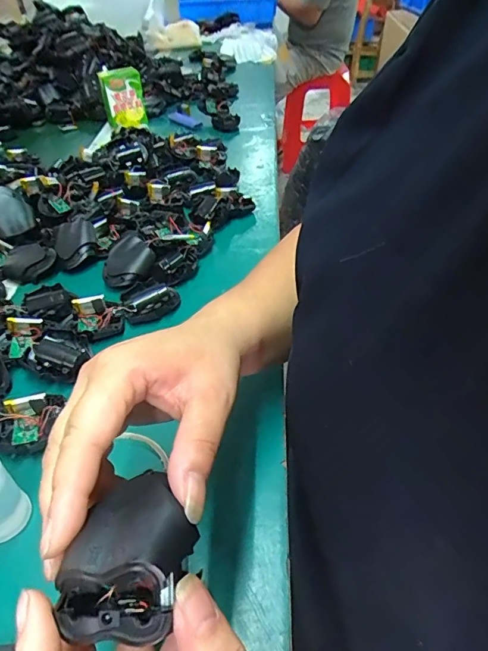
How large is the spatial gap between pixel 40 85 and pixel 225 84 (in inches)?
15.67

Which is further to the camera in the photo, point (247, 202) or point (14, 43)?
point (14, 43)

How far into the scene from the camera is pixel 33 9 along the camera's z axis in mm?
1001

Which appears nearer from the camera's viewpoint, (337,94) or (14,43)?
(14,43)

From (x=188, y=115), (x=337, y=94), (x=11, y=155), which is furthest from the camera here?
(x=337, y=94)

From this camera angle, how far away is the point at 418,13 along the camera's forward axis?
4.737 ft

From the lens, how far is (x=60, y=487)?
18.1 centimetres

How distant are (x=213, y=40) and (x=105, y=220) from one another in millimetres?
1032

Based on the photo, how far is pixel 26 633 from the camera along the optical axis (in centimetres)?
15.3

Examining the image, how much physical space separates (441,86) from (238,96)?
820 millimetres

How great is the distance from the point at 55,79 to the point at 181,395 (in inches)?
39.23

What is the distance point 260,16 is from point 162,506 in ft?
5.201

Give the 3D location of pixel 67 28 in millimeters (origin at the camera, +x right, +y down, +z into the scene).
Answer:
(-378, -637, 945)

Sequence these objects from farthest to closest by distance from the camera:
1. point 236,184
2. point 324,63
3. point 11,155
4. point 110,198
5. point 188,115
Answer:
point 324,63
point 188,115
point 11,155
point 236,184
point 110,198

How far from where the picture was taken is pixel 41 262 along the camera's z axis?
1.657 ft

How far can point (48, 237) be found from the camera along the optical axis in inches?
22.17

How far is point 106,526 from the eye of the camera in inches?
7.03

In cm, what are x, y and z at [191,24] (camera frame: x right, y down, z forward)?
(-15.9, -90.7, 132.8)

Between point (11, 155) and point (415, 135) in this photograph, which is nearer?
point (415, 135)

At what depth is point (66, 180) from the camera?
61.6cm

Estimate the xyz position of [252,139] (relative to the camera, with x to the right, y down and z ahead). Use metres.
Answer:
(0.016, -0.337, 0.800)

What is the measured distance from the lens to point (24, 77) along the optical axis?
37.80 inches

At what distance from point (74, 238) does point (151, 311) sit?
0.483 ft
